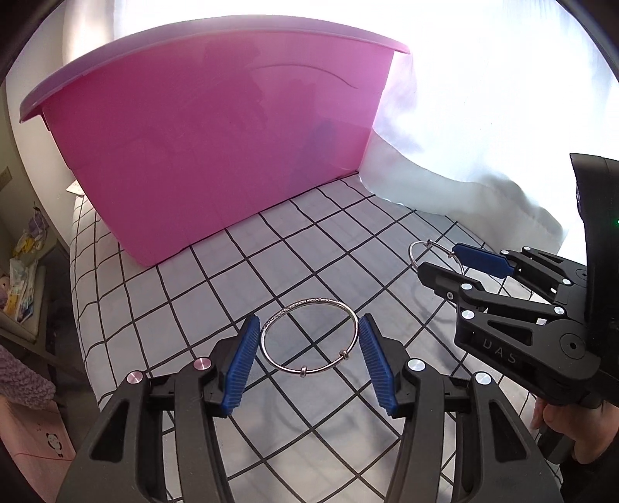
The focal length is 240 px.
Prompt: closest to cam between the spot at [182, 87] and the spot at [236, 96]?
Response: the spot at [182, 87]

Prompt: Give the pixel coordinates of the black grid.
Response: [231, 279]

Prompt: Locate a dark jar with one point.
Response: no dark jar in view

